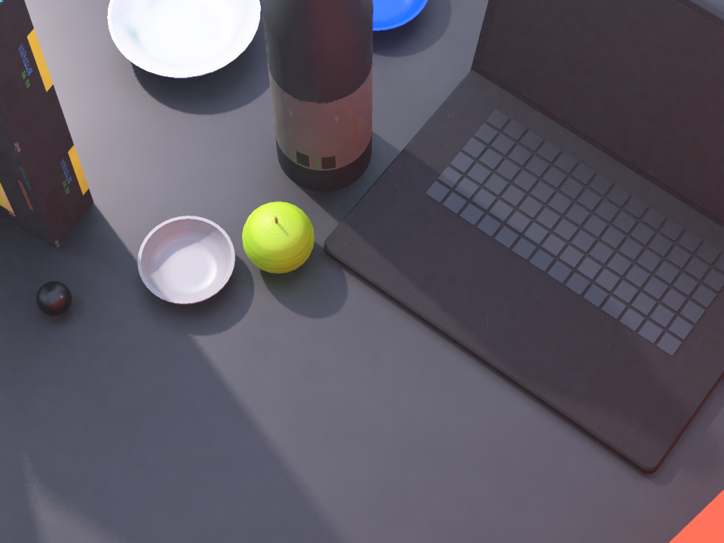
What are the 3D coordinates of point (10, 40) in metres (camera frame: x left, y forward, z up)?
(0.257, 1.122, 0.169)

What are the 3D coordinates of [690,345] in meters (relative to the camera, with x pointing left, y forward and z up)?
(-0.284, 1.323, -0.064)

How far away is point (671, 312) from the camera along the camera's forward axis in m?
1.33

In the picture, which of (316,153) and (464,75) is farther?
(464,75)

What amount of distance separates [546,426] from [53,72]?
1.884 ft

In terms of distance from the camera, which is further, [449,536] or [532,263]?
[532,263]

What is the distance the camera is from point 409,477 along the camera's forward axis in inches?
50.62

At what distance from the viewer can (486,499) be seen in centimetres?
127.7

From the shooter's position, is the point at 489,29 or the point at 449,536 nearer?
the point at 449,536

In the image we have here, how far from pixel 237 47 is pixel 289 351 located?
1.016 feet

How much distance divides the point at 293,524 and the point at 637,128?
45.9 centimetres

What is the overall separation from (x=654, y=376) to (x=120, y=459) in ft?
1.51

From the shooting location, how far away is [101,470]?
1289 mm

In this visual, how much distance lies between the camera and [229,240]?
4.441 feet

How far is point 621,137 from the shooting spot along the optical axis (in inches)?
54.18

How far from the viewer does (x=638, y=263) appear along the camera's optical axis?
135.6cm

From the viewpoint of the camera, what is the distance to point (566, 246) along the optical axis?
4.474ft
